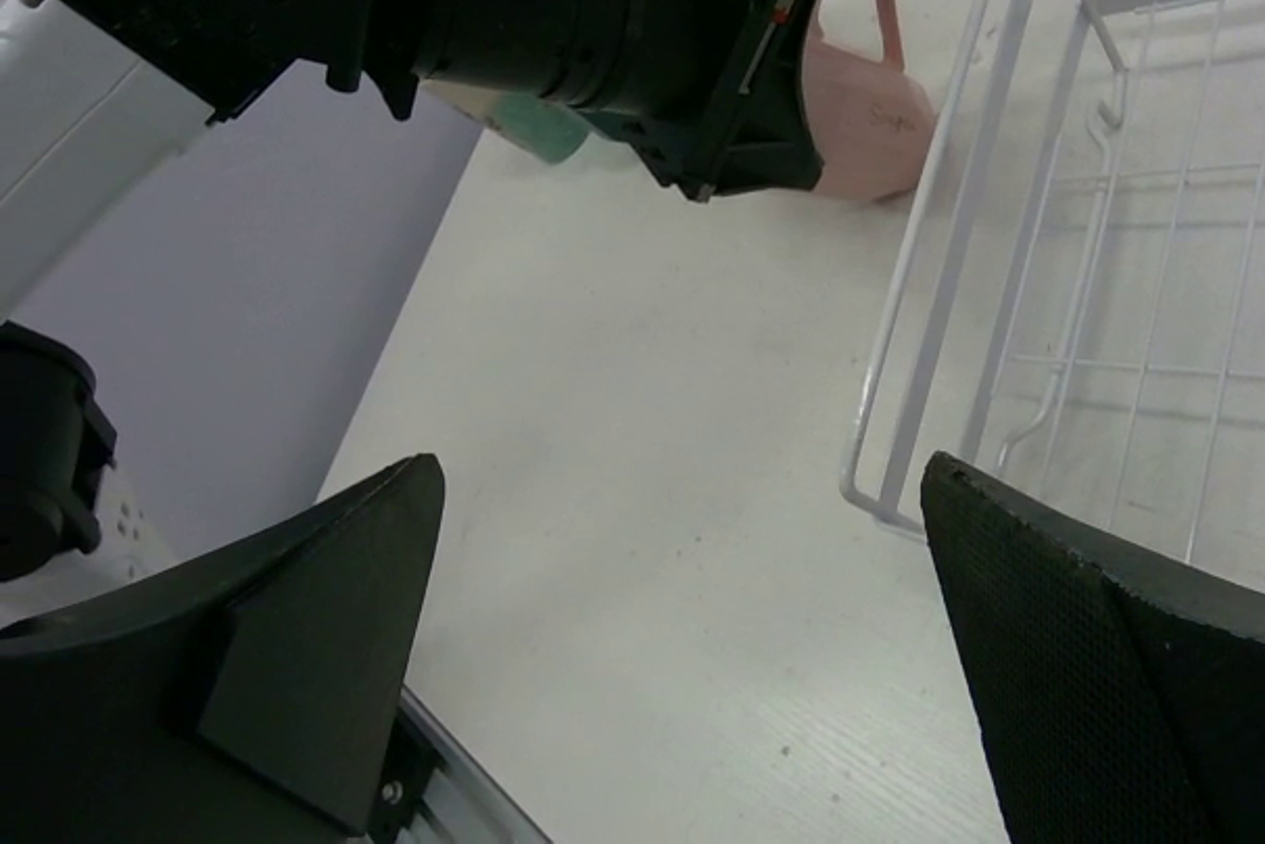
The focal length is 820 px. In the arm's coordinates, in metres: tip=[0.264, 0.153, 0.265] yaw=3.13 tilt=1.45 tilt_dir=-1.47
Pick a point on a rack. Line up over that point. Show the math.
Rack: pixel (1107, 320)
Going straight down, the gripper lands at: (1109, 654)
Gap right in the picture ~ 0.033 m
Gap up in the picture ~ 0.137 m
Picture right, in the arm's axes = (cos(yaw), sin(yaw)) = (cos(3.13), sin(3.13)) = (-1.000, 0.012)
Picture up, in the arm's axes = (-sin(yaw), cos(yaw)) = (-0.012, -1.000)
Move = gap right * picture right + gap up * picture up = 0.033 * (-1.000, 0.012) + 0.137 * (-0.012, -1.000) = (-0.035, -0.137) m
New position = tip + move = (0.264, 0.153) + (-0.035, -0.137) = (0.229, 0.016) m
Length of the move = sqrt((-0.035)**2 + (-0.137)**2) = 0.141 m
Lined up before the move (within 0.02 m)? 0.141 >= 0.02, so no
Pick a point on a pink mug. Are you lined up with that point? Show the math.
Pink mug: pixel (869, 113)
Going straight down, the gripper lands at: (1109, 654)
Gap right in the picture ~ -0.028 m
Gap up in the picture ~ 0.243 m
Picture right, in the arm's axes = (cos(yaw), sin(yaw)) = (cos(3.13), sin(3.13)) = (-1.000, 0.012)
Picture up, in the arm's axes = (-sin(yaw), cos(yaw)) = (-0.012, -1.000)
Move = gap right * picture right + gap up * picture up = -0.028 * (-1.000, 0.012) + 0.243 * (-0.012, -1.000) = (0.025, -0.243) m
New position = tip + move = (0.264, 0.153) + (0.025, -0.243) = (0.289, -0.090) m
Length of the move = sqrt(0.025**2 + (-0.243)**2) = 0.244 m
Lined up (within 0.02 m)? 0.244 >= 0.02, so no
